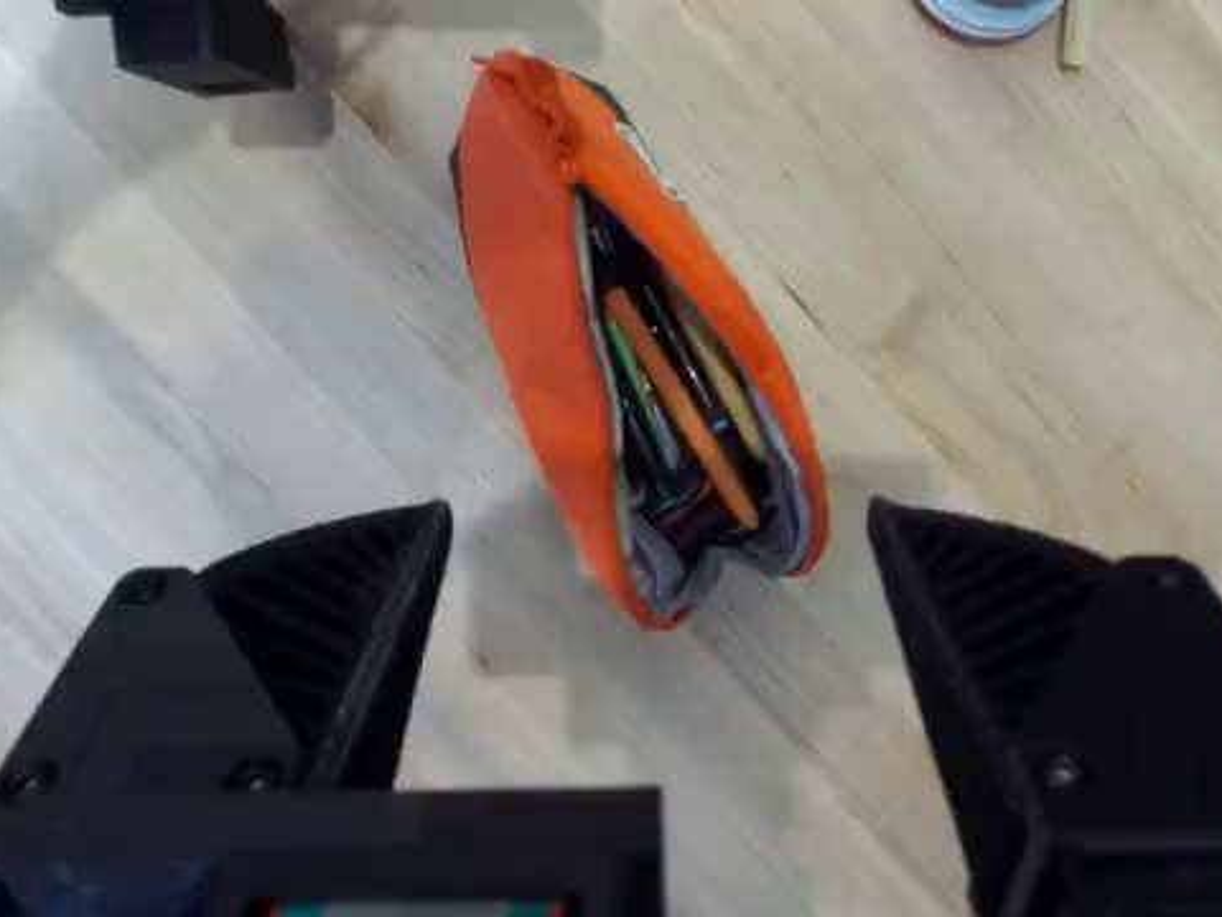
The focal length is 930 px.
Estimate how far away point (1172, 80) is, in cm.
42.8
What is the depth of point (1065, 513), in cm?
42.3
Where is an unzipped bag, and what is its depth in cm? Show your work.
Location: (584, 357)
Edge pixels: (515, 52), (723, 562)
Size in the image = √((723 − 515)² + (562 − 52)²) = 551 px
Physical size ≈ 21.3 cm
Depth = focal length × physical size / size in the image = 930 × 21.3 / 551 = 36.0 cm
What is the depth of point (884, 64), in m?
0.420
